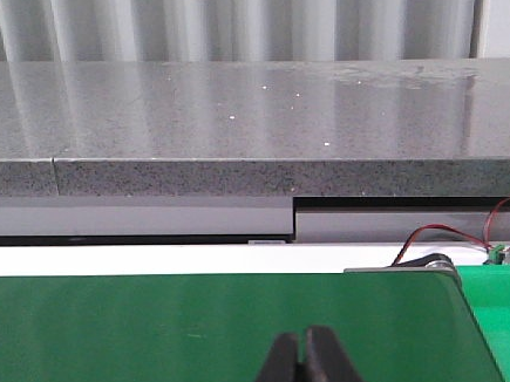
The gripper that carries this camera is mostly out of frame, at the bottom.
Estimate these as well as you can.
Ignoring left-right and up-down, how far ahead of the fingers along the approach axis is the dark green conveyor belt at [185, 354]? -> Roughly 173mm.
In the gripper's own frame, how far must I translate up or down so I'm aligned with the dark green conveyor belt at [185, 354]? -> Down: 111mm.
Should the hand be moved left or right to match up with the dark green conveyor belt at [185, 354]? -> Left.
